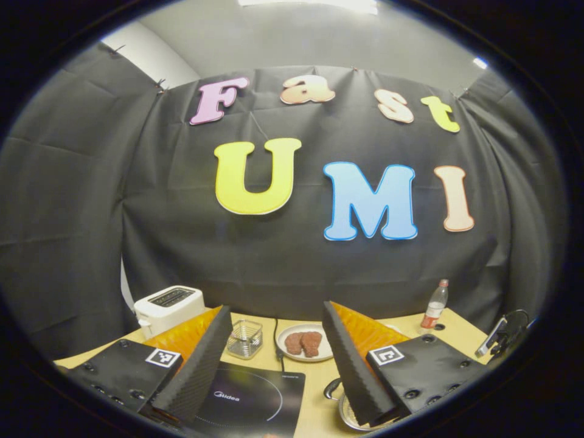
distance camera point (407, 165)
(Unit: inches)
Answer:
25.9 inches
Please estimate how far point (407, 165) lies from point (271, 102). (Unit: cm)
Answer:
67.3 centimeters
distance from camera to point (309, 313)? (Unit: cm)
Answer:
66.8 centimeters
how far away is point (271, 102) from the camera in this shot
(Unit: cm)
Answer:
75.3 centimeters
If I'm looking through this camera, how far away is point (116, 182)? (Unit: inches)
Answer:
24.6 inches
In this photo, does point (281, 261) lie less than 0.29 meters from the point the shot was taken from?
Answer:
No
